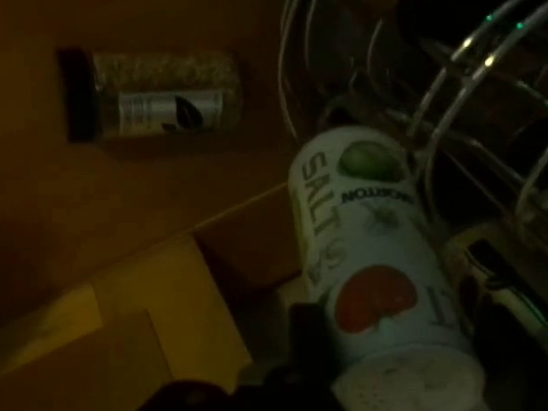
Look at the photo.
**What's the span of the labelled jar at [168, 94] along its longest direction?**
8.9cm.

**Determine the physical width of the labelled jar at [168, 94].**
4.2cm.

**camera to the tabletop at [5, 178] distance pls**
36.1cm.

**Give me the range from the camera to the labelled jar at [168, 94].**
32.1cm.

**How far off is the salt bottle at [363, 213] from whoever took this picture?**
17.7cm.

